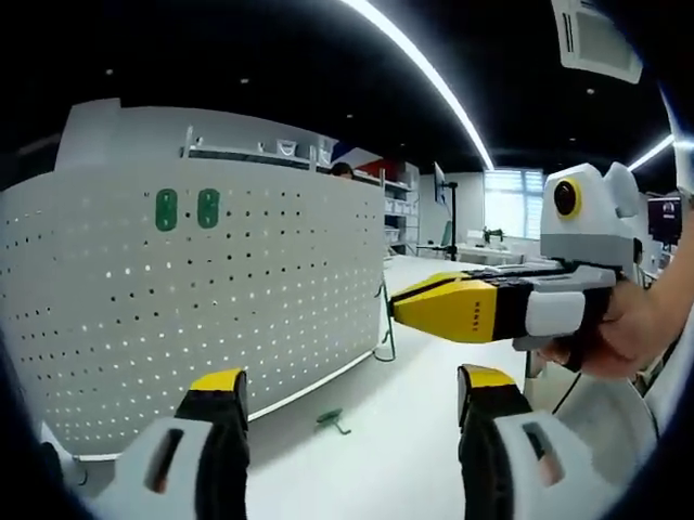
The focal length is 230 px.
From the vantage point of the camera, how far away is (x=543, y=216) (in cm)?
12.4

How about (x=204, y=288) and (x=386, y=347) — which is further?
(x=386, y=347)

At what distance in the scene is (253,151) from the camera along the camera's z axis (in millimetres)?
2057

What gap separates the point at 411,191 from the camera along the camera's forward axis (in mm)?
4518

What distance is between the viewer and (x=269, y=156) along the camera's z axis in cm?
222.4

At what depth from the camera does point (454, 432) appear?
0.251 m

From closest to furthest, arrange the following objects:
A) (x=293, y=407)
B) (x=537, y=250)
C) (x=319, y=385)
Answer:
(x=293, y=407), (x=319, y=385), (x=537, y=250)

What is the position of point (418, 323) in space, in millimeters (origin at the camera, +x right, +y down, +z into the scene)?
(32, 28, 102)

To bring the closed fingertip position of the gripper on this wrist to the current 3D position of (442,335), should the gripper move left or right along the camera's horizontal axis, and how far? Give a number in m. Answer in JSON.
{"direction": "right", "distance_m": 0.045}

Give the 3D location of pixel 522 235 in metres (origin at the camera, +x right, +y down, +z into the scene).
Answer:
(4.122, -0.691, 4.342)

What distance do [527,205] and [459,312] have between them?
6.046 meters

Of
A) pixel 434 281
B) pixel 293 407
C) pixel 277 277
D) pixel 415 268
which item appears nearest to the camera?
pixel 434 281

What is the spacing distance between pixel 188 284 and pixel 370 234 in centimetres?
33.3

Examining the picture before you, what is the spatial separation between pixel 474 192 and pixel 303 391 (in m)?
5.975

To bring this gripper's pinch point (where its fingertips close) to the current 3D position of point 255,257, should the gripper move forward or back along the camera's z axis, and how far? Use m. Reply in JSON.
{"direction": "forward", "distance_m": 0.149}

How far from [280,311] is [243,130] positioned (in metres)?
3.011

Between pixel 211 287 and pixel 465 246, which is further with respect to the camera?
pixel 465 246

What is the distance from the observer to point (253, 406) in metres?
0.284

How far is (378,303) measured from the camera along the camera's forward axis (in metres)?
0.503

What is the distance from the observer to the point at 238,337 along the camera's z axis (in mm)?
263

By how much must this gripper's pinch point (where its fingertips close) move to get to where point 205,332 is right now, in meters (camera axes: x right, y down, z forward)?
(-0.172, 0.031, 0.105)

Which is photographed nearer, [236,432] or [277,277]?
[236,432]

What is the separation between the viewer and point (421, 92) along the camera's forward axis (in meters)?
2.272

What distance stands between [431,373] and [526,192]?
5.878 meters

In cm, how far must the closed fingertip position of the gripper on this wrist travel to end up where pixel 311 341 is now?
25.9

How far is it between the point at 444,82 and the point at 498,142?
104.85 inches

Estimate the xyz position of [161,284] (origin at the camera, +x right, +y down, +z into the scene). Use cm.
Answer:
(-20.3, 2.1, 18.4)
